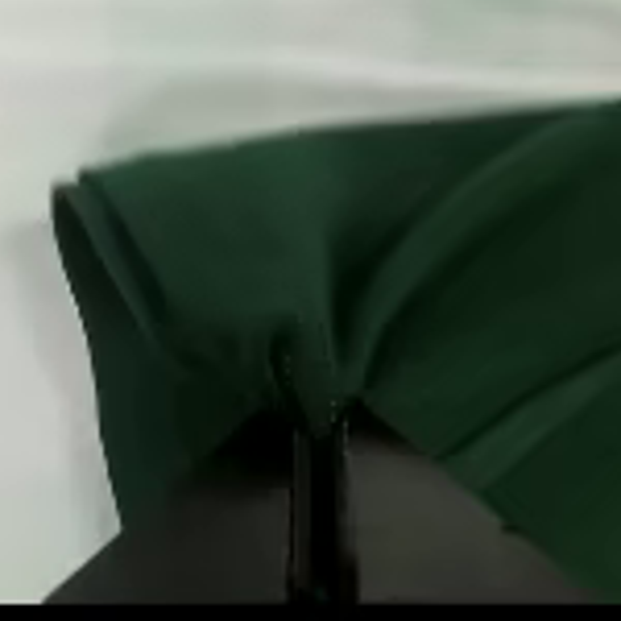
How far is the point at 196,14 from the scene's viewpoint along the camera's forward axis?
229 mm

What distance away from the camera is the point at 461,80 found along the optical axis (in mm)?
256

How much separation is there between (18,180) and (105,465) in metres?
0.065

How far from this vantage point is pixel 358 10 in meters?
0.245

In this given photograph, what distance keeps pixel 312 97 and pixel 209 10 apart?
3.2 centimetres

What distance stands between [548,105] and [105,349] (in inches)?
5.40

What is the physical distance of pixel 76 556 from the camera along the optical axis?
220 millimetres

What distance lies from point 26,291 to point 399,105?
10.2 cm

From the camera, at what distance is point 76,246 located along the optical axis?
0.704ft

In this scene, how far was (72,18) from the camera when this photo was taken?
0.218 m

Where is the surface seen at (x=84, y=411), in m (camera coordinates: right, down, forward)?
(-0.049, 0.022, 0.220)

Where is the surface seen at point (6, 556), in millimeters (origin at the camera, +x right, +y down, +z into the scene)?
(-64, 52, 214)

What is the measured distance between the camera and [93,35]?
220 mm

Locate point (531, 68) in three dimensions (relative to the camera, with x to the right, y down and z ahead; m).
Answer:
(0.060, -0.065, 0.265)

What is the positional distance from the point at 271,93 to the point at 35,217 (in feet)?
0.206

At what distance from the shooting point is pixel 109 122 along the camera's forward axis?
221 mm

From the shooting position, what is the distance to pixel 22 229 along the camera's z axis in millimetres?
214
